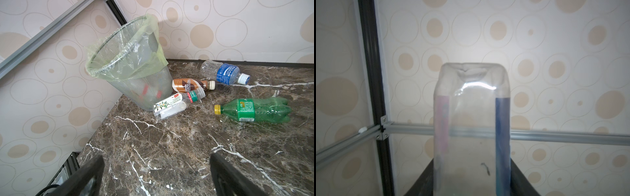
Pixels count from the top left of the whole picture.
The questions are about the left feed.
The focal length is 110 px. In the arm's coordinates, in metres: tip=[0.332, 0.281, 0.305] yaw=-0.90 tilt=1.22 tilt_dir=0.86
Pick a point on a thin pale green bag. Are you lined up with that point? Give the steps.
Thin pale green bag: pixel (149, 81)
Spot straight below the gripper: (205, 185)
Gap right in the image ≈ -0.090 m
Gap up in the image ≈ 0.265 m
Image right, in the arm's axes = (cos(yaw), sin(yaw)) = (cos(-0.90), sin(-0.90)) = (0.622, -0.783)
Image up, in the arm's axes = (-sin(yaw), cos(yaw)) = (0.783, 0.622)
Move = gap right · image right + gap up · image up = -0.090 · (0.622, -0.783) + 0.265 · (0.783, 0.622) = (0.152, 0.235) m
Target = tip + move = (0.332, 0.281) + (0.152, 0.235) = (0.484, 0.516) m
Distance to move = √(0.152² + 0.235²) = 0.280 m
Lined up (within 0.02 m)? 0.280 ≥ 0.02, so no
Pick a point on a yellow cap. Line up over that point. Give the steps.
Yellow cap: pixel (217, 109)
Spot straight below the gripper: (205, 185)
Gap right in the image ≈ 0.090 m
Gap up in the image ≈ 0.168 m
Image right, in the arm's axes = (cos(yaw), sin(yaw)) = (cos(-0.90), sin(-0.90)) = (0.622, -0.783)
Image up, in the arm's axes = (-sin(yaw), cos(yaw)) = (0.783, 0.622)
Move = gap right · image right + gap up · image up = 0.090 · (0.622, -0.783) + 0.168 · (0.783, 0.622) = (0.188, 0.034) m
Target = tip + move = (0.332, 0.281) + (0.188, 0.034) = (0.520, 0.315) m
Distance to move = √(0.188² + 0.034²) = 0.191 m
Already lined up (within 0.02 m)? 0.191 ≥ 0.02, so no
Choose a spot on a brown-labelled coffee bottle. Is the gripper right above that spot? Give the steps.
Brown-labelled coffee bottle: pixel (188, 84)
Spot straight below the gripper: (205, 185)
Gap right in the image ≈ 0.027 m (measured parallel to the ground, though from here the point appears left of the landing spot)
Gap up in the image ≈ 0.291 m
Image right, in the arm's axes = (cos(yaw), sin(yaw)) = (cos(-0.90), sin(-0.90)) = (0.622, -0.783)
Image up, in the arm's axes = (-sin(yaw), cos(yaw)) = (0.783, 0.622)
Move = gap right · image right + gap up · image up = 0.027 · (0.622, -0.783) + 0.291 · (0.783, 0.622) = (0.245, 0.160) m
Target = tip + move = (0.332, 0.281) + (0.245, 0.160) = (0.577, 0.441) m
Distance to move = √(0.245² + 0.160²) = 0.293 m
Lined up (within 0.02 m)? 0.293 ≥ 0.02, so no
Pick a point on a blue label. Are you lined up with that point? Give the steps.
Blue label: pixel (224, 72)
Spot straight below the gripper: (205, 185)
Gap right in the image ≈ 0.154 m
Gap up in the image ≈ 0.280 m
Image right, in the arm's axes = (cos(yaw), sin(yaw)) = (cos(-0.90), sin(-0.90)) = (0.622, -0.783)
Image up, in the arm's axes = (-sin(yaw), cos(yaw)) = (0.783, 0.622)
Move = gap right · image right + gap up · image up = 0.154 · (0.622, -0.783) + 0.280 · (0.783, 0.622) = (0.315, 0.054) m
Target = tip + move = (0.332, 0.281) + (0.315, 0.054) = (0.647, 0.335) m
Distance to move = √(0.315² + 0.054²) = 0.320 m
Lined up (within 0.02 m)? 0.320 ≥ 0.02, so no
